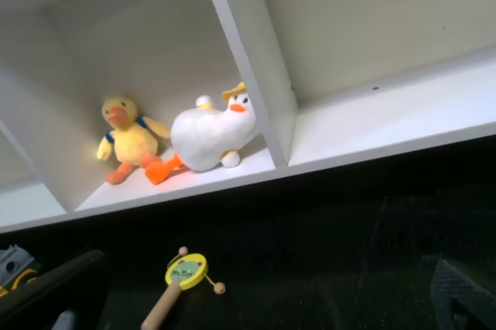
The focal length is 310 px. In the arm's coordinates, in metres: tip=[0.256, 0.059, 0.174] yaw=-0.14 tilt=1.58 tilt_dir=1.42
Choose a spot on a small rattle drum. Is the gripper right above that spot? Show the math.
Small rattle drum: at (188, 265)
Going straight down, the gripper lands: below the picture
Offset right in the picture: about -0.150 m
Offset up in the picture: about 0.191 m
Picture right, in the arm's axes = (cos(yaw), sin(yaw)) = (cos(-0.14), sin(-0.14)) = (0.990, -0.140)
Picture up, in the arm's axes = (-sin(yaw), cos(yaw)) = (0.140, 0.990)
Move = offset right * picture right + offset up * picture up = -0.150 * (0.990, -0.140) + 0.191 * (0.140, 0.990) = (-0.122, 0.210) m
Goal = tip + move = (0.256, 0.059) + (-0.122, 0.210) = (0.134, 0.269) m
Length of the move = sqrt((-0.122)^2 + 0.210^2) = 0.243 m
Lined up (within 0.02 m)? 0.243 >= 0.02, so no
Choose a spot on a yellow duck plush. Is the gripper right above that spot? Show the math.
Yellow duck plush: at (135, 144)
Going straight down, the gripper lands: below the picture
Offset right in the picture: about -0.213 m
Offset up in the picture: about 0.347 m
Picture right, in the arm's axes = (cos(yaw), sin(yaw)) = (cos(-0.14), sin(-0.14)) = (0.990, -0.140)
Picture up, in the arm's axes = (-sin(yaw), cos(yaw)) = (0.140, 0.990)
Move = offset right * picture right + offset up * picture up = -0.213 * (0.990, -0.140) + 0.347 * (0.140, 0.990) = (-0.162, 0.373) m
Goal = tip + move = (0.256, 0.059) + (-0.162, 0.373) = (0.094, 0.432) m
Length of the move = sqrt((-0.162)^2 + 0.373^2) = 0.407 m
Lined up (within 0.02 m)? 0.407 >= 0.02, so no
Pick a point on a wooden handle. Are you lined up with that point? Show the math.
Wooden handle: at (159, 311)
Going straight down, the gripper lands: below the picture
Offset right in the picture: about -0.165 m
Offset up in the picture: about 0.128 m
Picture right, in the arm's axes = (cos(yaw), sin(yaw)) = (cos(-0.14), sin(-0.14)) = (0.990, -0.140)
Picture up, in the arm's axes = (-sin(yaw), cos(yaw)) = (0.140, 0.990)
Move = offset right * picture right + offset up * picture up = -0.165 * (0.990, -0.140) + 0.128 * (0.140, 0.990) = (-0.145, 0.150) m
Goal = tip + move = (0.256, 0.059) + (-0.145, 0.150) = (0.111, 0.209) m
Length of the move = sqrt((-0.145)^2 + 0.150^2) = 0.209 m
Lined up (within 0.02 m)? 0.209 >= 0.02, so no
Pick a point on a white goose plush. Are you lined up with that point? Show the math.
White goose plush: at (211, 132)
Going straight down, the gripper lands: below the picture
Offset right in the picture: about -0.068 m
Offset up in the picture: about 0.248 m
Picture right, in the arm's axes = (cos(yaw), sin(yaw)) = (cos(-0.14), sin(-0.14)) = (0.990, -0.140)
Picture up, in the arm's axes = (-sin(yaw), cos(yaw)) = (0.140, 0.990)
Move = offset right * picture right + offset up * picture up = -0.068 * (0.990, -0.140) + 0.248 * (0.140, 0.990) = (-0.033, 0.255) m
Goal = tip + move = (0.256, 0.059) + (-0.033, 0.255) = (0.223, 0.314) m
Length of the move = sqrt((-0.033)^2 + 0.255^2) = 0.257 m
Lined up (within 0.02 m)? 0.257 >= 0.02, so no
